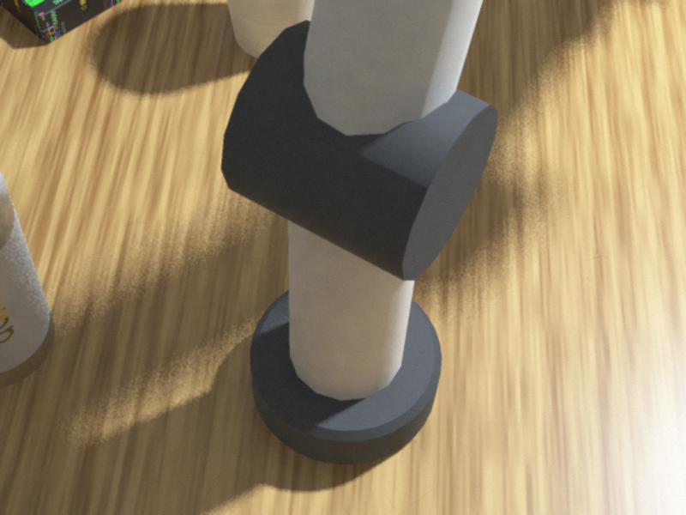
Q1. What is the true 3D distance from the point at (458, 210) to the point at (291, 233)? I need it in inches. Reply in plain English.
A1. Measured point to point, the point at (458, 210) and the point at (291, 233) are 2.8 inches apart.

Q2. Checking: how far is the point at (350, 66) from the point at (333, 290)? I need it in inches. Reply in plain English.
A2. Straight-line distance, the point at (350, 66) to the point at (333, 290): 4.7 inches.

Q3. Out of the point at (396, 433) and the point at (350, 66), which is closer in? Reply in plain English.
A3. Looking at the point at (396, 433) and the point at (350, 66), the camera sits closer to the point at (350, 66).

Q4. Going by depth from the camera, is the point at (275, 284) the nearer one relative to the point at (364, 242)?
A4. no

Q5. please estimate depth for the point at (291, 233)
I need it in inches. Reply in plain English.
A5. The depth of the point at (291, 233) is 18.3 inches.

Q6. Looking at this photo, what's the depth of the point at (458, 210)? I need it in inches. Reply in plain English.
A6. The z-distance from the camera to the point at (458, 210) is 17.6 inches.

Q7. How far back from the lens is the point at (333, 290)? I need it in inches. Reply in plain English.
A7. By my estimate, the point at (333, 290) is 18.4 inches from the camera.

